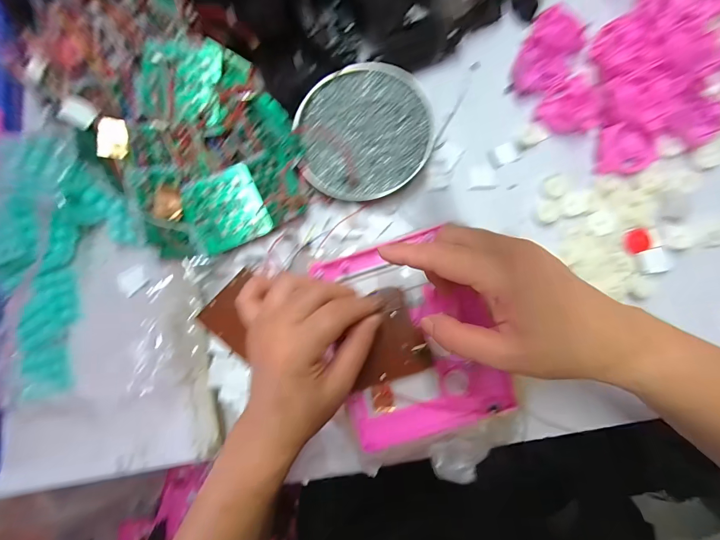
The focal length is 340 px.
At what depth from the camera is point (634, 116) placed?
29.9cm

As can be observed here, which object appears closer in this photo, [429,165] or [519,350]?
[519,350]

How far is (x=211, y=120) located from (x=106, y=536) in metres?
1.17

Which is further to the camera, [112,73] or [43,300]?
[43,300]

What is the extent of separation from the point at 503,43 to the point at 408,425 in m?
0.39

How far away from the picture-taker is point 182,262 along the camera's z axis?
34.0cm

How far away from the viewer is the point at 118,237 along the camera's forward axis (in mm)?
349

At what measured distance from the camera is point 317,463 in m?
0.33

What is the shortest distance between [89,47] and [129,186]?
136 mm

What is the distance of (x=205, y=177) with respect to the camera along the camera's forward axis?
1.082 ft

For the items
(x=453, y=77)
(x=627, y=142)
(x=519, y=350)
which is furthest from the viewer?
(x=453, y=77)

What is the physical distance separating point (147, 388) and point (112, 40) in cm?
32.4

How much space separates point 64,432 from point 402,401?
34.4 centimetres

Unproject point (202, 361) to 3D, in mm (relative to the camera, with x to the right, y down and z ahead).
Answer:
(-158, 92, 338)

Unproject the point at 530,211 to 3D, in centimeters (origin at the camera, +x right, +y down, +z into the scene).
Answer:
(16.6, -5.7, 32.7)

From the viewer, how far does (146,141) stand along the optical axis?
31.7 cm

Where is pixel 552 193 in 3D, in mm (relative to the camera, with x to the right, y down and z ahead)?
(184, -73, 322)

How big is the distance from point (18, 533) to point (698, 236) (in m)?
1.34

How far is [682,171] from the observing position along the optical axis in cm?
31.3

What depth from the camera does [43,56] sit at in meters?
0.32

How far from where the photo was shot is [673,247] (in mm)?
308

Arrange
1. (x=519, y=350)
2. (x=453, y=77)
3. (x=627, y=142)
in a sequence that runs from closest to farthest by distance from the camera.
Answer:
1. (x=519, y=350)
2. (x=627, y=142)
3. (x=453, y=77)
